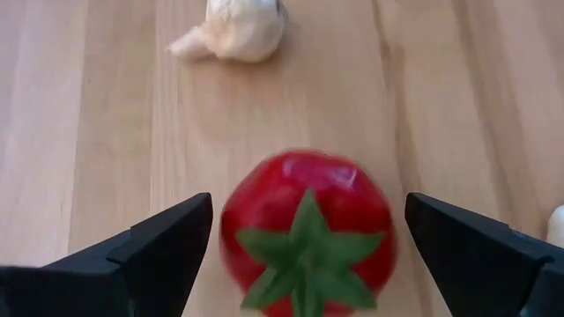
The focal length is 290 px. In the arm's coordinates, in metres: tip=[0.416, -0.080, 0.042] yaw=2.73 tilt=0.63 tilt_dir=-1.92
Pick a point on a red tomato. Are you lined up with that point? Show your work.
Red tomato: at (307, 231)
Spot straight below the gripper: (310, 211)
Gap right in the image ≈ -0.002 m
Gap up in the image ≈ -0.008 m
Image right, in the arm's axes = (cos(yaw), sin(yaw)) = (cos(2.73), sin(2.73)) = (-0.916, 0.400)
Image up, in the arm's axes = (-sin(yaw), cos(yaw)) = (-0.400, -0.916)
Move = gap right × image right + gap up × image up = -0.002 × (-0.916, 0.400) + (-0.008) × (-0.400, -0.916) = (0.005, 0.007) m
Goal = tip + move = (0.416, -0.080) + (0.005, 0.007) = (0.421, -0.073) m
Distance to move = √(0.005² + 0.007²) = 0.009 m
Lined up (within 0.02 m)? 0.009 < 0.02, so yes
